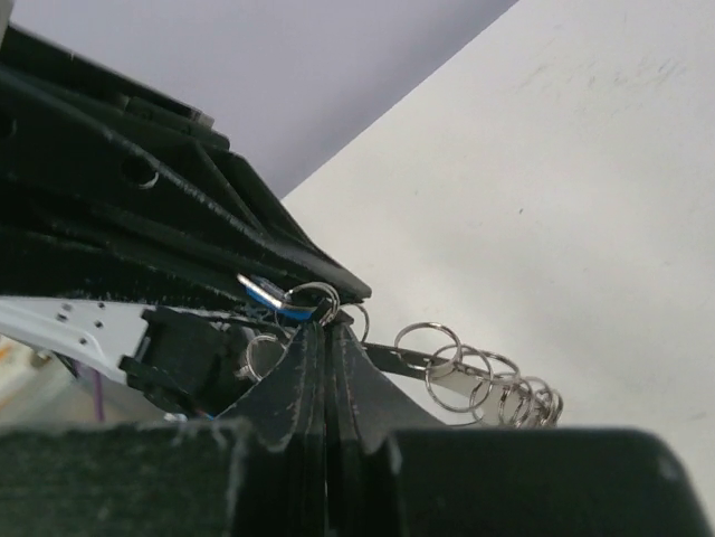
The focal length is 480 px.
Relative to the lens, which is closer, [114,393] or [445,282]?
[445,282]

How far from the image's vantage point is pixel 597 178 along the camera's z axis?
465mm

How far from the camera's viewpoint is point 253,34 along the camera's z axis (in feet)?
2.041

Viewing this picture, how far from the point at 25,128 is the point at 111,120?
0.032 meters

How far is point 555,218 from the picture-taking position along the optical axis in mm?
462

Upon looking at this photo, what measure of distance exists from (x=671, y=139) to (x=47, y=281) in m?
0.503

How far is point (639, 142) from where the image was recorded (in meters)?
0.464

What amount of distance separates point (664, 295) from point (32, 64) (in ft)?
1.365

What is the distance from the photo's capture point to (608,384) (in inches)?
14.28

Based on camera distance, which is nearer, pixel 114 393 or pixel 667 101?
pixel 667 101

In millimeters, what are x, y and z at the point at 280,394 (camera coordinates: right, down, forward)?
(-14, 23, 87)

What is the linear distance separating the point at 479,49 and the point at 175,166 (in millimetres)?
614

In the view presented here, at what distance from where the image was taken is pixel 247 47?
24.78 inches

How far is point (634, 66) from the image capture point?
0.518 meters

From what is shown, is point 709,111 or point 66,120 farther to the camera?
point 709,111

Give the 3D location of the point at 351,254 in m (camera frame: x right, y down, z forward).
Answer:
(-0.008, -0.016, 0.567)

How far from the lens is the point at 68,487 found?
0.099 ft

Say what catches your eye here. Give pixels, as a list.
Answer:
- small split ring (312, 298)
